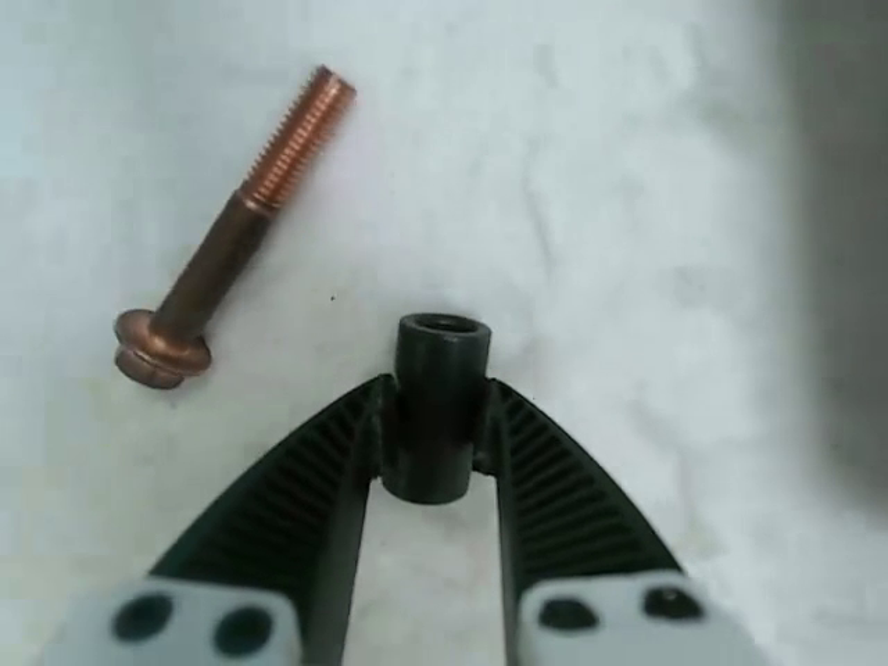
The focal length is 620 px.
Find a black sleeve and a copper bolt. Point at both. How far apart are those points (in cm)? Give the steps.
Black sleeve: pixel (440, 403), depth ≈ 11.6 cm
Copper bolt: pixel (233, 236), depth ≈ 11.4 cm
Difference in the image plane ≈ 4.8 cm
Depth difference = 11.6 − 11.4 = 0.2 cm
Distance = √(difference in the image plane² + depth difference²) = √(4.8² + 0.2²) = 4.8 cm
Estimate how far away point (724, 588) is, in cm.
10.8
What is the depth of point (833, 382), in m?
0.098
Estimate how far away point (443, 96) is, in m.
0.108
